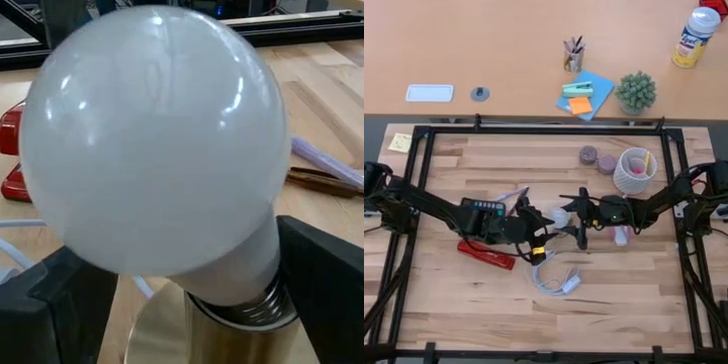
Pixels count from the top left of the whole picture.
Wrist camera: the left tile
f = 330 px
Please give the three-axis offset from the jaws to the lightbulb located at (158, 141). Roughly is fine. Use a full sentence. In the end effector's own frame, reaching the lightbulb located at (158, 141) takes a move of 1 centimetre to the left, 4 centimetres up and 4 centimetres back.
